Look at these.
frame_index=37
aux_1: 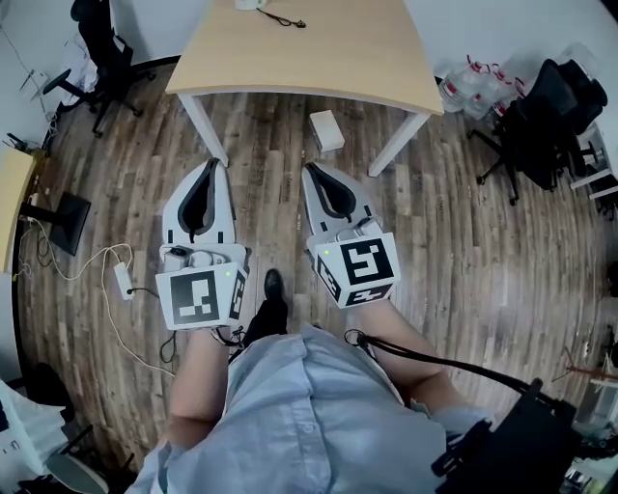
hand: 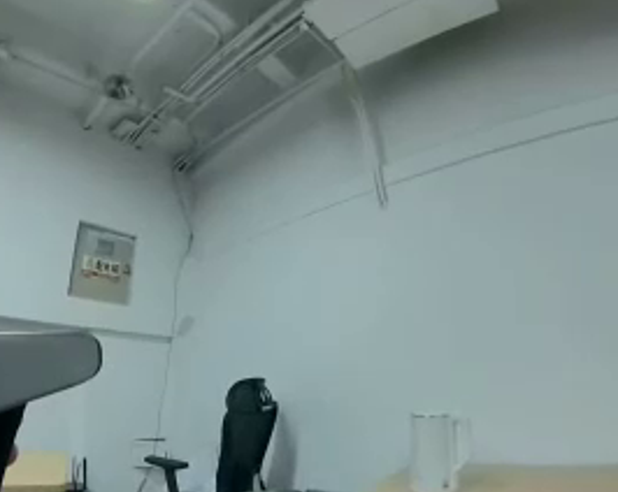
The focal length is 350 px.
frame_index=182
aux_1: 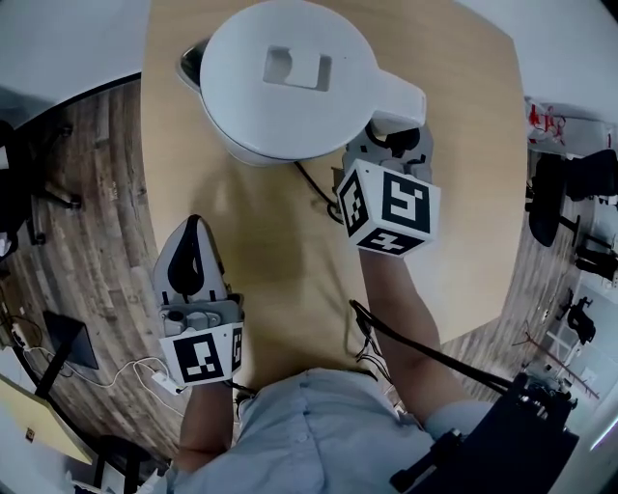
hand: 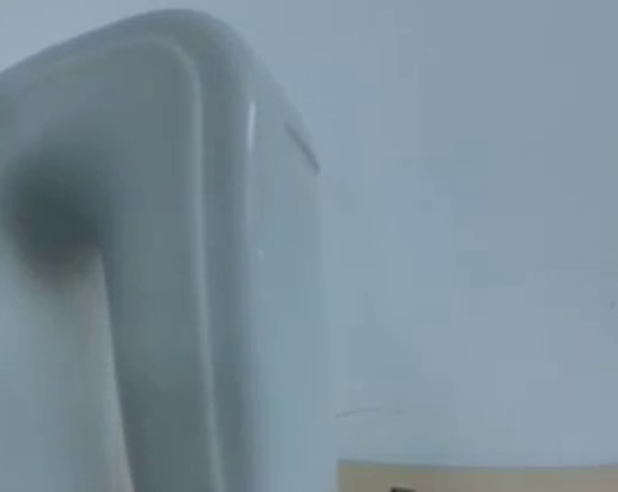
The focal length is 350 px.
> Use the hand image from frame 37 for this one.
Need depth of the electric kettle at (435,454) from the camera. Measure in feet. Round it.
3 ft
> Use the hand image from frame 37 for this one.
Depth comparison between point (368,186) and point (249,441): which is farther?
point (368,186)
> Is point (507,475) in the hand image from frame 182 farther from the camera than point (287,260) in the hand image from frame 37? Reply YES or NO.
NO
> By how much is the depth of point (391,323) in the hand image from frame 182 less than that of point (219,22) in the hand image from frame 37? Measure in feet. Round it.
5 ft
